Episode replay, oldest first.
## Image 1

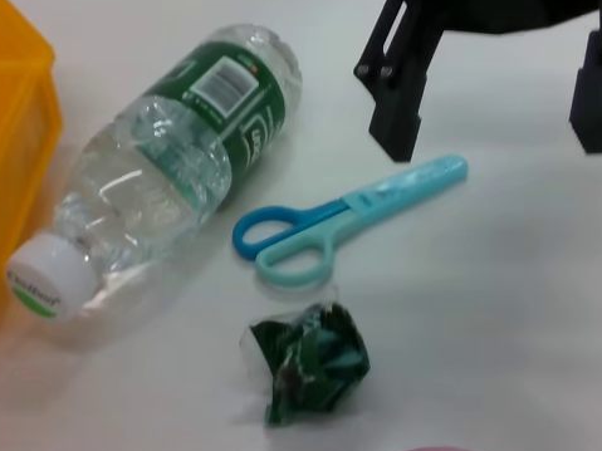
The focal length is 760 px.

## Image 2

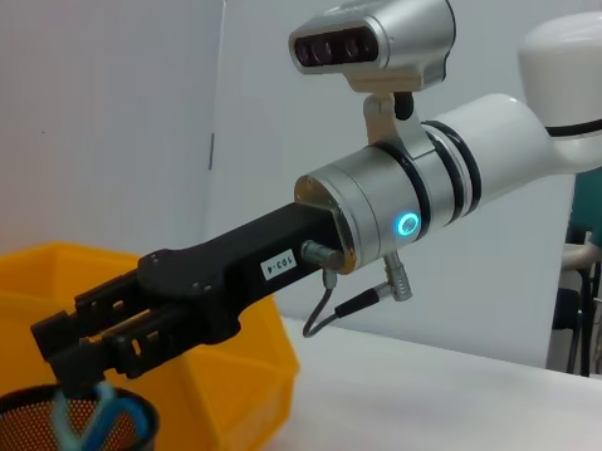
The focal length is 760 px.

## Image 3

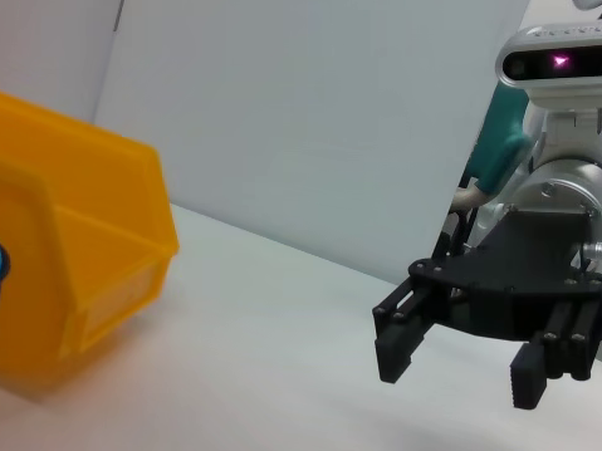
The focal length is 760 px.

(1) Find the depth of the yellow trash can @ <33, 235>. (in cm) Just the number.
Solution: 39.0
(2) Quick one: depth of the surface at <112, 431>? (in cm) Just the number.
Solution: 40.3
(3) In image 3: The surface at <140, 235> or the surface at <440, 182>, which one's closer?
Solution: surface at <140, 235>
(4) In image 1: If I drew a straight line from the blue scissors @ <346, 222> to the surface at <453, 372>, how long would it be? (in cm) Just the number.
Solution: 8.4
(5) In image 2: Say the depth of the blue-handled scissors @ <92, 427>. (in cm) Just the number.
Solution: 38.2
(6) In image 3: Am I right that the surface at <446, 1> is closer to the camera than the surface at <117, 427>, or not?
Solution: no
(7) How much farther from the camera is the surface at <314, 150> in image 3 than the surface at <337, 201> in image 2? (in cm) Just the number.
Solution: 43.1
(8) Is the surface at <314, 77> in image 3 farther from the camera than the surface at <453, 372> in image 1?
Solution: yes
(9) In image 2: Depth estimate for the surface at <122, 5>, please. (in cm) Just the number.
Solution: 66.1
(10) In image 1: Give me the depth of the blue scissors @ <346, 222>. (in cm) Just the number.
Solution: 34.1
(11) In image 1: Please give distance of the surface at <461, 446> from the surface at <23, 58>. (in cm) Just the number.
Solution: 25.4
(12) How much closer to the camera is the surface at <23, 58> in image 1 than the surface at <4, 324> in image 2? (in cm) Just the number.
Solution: 12.6
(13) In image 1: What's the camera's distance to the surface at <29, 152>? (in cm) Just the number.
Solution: 33.7
